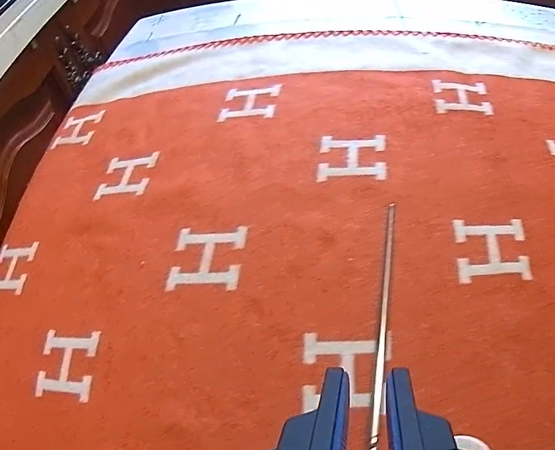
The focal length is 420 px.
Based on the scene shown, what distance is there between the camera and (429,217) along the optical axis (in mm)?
252

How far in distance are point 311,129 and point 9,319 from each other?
269 mm

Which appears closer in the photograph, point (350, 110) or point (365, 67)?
point (350, 110)

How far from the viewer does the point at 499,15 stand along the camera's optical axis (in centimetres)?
41.2

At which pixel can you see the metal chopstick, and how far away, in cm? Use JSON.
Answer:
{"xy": [384, 315], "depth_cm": 21.9}

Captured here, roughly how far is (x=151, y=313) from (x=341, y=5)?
0.396 metres

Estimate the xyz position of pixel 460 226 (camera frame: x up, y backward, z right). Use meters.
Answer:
(0.000, -0.245, 0.113)

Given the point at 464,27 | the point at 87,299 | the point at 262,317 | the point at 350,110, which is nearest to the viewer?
the point at 262,317

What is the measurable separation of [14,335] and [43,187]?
0.451 ft

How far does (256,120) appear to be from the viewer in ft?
1.093

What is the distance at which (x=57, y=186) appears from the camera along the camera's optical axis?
1.098 ft

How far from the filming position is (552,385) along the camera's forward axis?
0.177 metres

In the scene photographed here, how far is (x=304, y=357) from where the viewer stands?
0.215 meters

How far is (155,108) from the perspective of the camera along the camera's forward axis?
370mm

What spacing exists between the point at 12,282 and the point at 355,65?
1.120 ft

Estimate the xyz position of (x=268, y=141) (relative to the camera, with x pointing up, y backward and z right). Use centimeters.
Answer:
(6.3, -31.6, -0.8)

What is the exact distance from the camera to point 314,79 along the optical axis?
35.6cm

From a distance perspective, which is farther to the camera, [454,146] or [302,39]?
[302,39]
